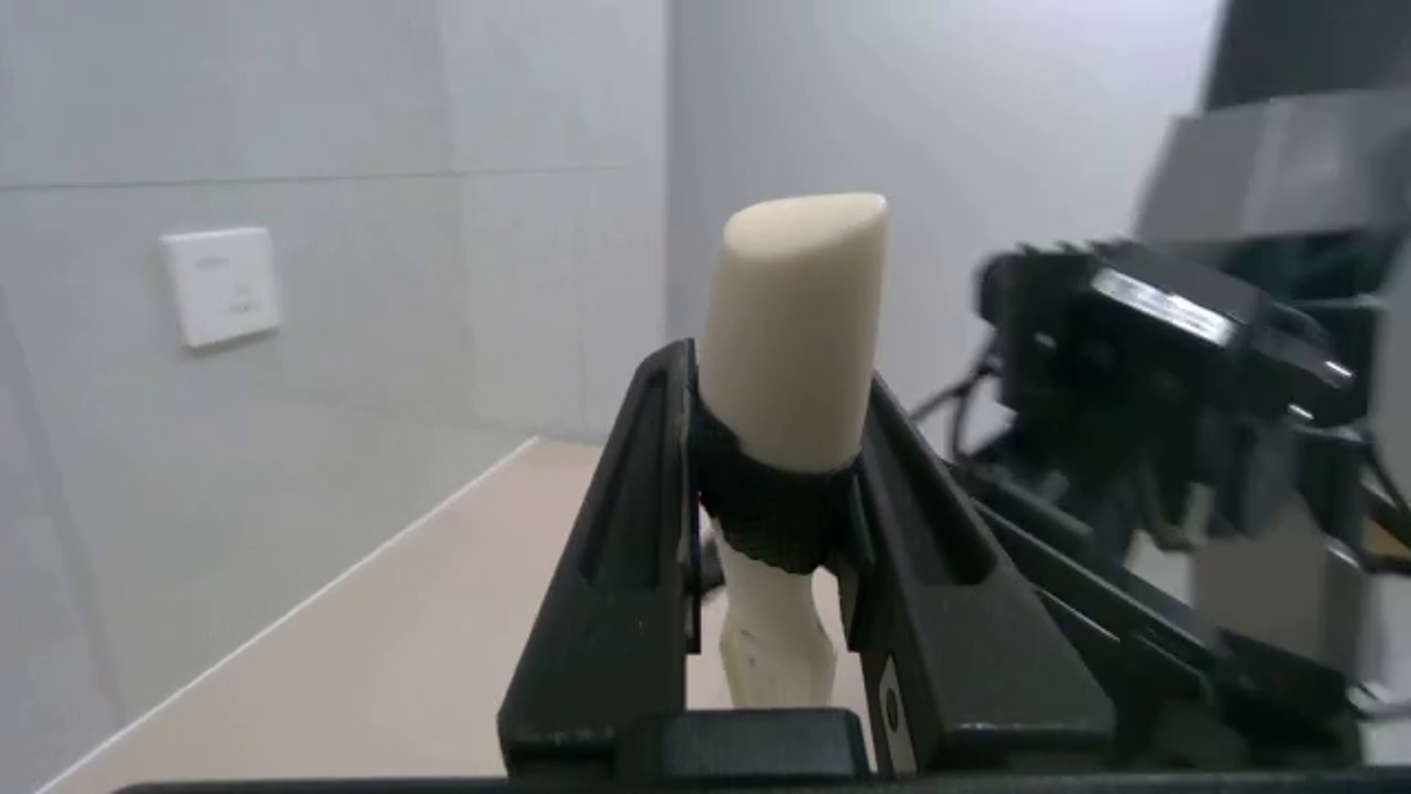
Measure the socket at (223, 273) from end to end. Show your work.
True size ~ 8.8 cm
Edge pixels: (214, 231), (237, 339)
Apparent size = sqrt((237 - 214)**2 + (339 - 231)**2) = 110 px
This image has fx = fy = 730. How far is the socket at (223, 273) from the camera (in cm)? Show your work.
Distance from the camera = focal length * true size / apparent size = 730 * 8.8 / 110 = 58.4 cm
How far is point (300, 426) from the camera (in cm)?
69.0
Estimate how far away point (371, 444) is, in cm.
79.6
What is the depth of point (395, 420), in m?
0.828
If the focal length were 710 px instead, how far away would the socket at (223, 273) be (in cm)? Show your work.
Distance from the camera = focal length * true size / apparent size = 710 * 8.8 / 110 = 56.8 cm
